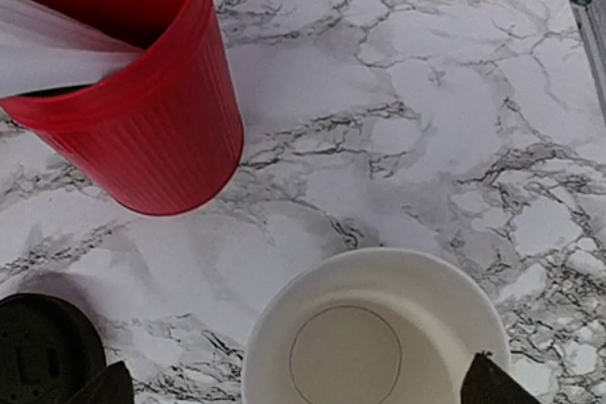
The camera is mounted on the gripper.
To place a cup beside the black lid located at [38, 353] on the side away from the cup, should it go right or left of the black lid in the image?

left

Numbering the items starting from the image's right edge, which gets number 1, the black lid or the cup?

the cup

